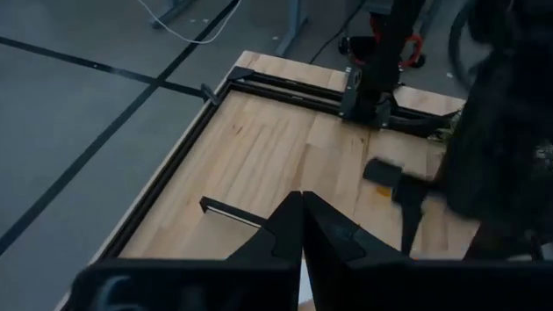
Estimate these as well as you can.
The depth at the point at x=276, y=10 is 2.7 m.
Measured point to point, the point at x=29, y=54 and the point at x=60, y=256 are 1.8 m apart.
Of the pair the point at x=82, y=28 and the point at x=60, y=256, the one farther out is the point at x=82, y=28.
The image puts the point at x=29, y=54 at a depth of 2.2 m.
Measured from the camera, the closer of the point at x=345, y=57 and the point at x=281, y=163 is the point at x=281, y=163.
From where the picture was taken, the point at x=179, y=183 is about 0.6 m away.
